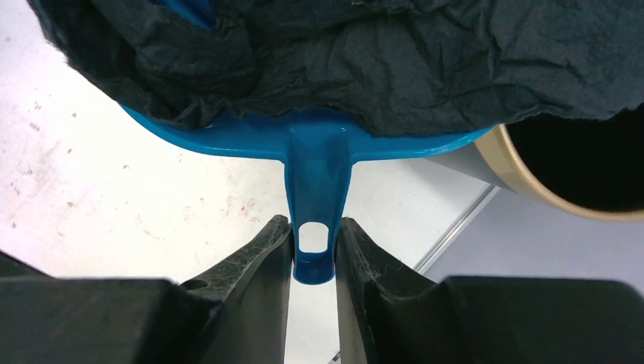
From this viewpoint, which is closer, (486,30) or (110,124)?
(486,30)

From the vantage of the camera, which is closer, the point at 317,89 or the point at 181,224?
the point at 317,89

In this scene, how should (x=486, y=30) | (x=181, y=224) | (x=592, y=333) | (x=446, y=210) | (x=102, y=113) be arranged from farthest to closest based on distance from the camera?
(x=446, y=210) > (x=181, y=224) > (x=102, y=113) > (x=486, y=30) > (x=592, y=333)

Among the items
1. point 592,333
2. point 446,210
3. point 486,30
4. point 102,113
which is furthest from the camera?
point 446,210

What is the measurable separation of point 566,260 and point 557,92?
0.41 meters

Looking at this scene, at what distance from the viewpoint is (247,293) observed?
6.8 centimetres

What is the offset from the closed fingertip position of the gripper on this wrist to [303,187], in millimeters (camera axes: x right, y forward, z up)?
(-3, -36, 16)

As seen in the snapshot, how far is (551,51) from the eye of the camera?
0.07 metres

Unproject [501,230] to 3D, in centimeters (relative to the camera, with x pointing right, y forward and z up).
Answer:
(26.8, 48.2, -7.3)

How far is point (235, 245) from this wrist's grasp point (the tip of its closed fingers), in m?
0.32

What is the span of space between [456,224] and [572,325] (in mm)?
506

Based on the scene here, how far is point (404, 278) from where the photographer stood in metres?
0.08

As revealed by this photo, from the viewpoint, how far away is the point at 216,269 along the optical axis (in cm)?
8.5

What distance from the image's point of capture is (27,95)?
36.3 cm

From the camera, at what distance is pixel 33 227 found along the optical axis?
398 mm

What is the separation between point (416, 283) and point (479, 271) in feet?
1.53

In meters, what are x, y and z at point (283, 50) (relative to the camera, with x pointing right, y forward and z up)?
(-0.009, 0.081, 0.032)

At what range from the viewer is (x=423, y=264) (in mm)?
506

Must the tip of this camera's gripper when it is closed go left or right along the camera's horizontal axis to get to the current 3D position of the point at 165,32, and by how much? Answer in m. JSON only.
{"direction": "left", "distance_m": 0.031}

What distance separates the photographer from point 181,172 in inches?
16.18

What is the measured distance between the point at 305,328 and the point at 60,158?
1.298 feet

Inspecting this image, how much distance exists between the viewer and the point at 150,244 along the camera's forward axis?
1.402 feet

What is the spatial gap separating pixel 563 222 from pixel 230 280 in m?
0.48

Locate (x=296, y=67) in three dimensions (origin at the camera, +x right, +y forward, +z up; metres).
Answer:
(-0.006, 0.083, 0.029)

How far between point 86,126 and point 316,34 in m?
0.41

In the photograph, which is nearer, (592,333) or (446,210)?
(592,333)

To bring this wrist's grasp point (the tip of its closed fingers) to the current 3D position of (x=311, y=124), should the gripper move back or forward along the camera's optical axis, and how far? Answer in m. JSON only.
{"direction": "back", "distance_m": 0.051}
